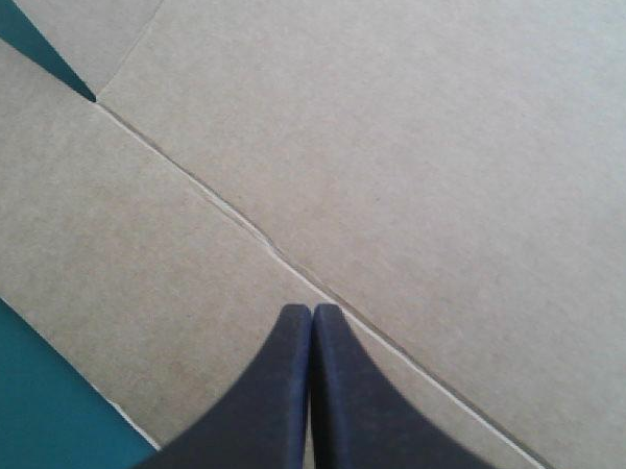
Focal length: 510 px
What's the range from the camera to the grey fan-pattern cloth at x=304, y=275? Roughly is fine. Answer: I don't see any grey fan-pattern cloth in this image.
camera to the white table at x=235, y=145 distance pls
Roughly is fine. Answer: This image doesn't seem to have a white table in it.
At which pixel can you see a brown box, and how far away, in mm? Answer: x=409, y=157, 232 mm
